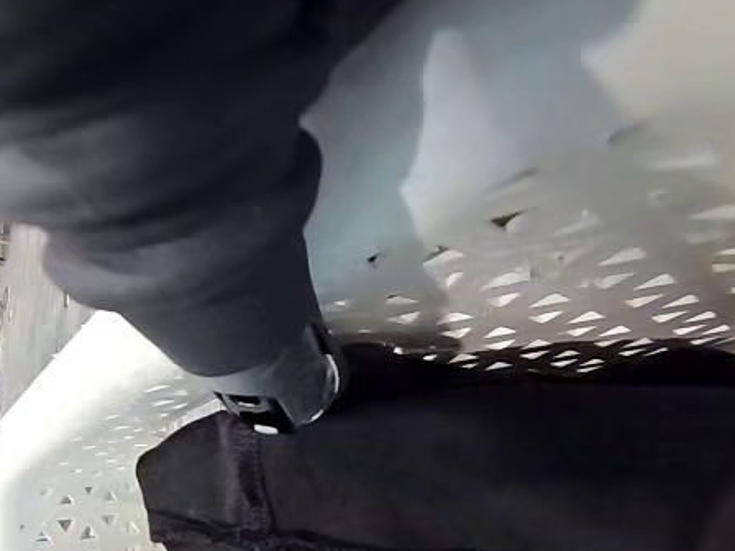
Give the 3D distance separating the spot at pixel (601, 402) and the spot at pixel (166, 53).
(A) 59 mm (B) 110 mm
B

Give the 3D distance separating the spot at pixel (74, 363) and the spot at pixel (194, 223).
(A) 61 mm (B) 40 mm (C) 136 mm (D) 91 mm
D

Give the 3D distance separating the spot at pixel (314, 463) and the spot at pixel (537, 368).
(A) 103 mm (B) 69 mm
B

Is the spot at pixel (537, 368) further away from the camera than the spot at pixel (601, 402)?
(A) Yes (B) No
A

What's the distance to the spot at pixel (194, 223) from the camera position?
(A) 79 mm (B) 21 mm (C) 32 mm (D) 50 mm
D

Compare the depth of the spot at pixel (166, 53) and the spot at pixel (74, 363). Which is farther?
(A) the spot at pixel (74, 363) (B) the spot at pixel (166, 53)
A

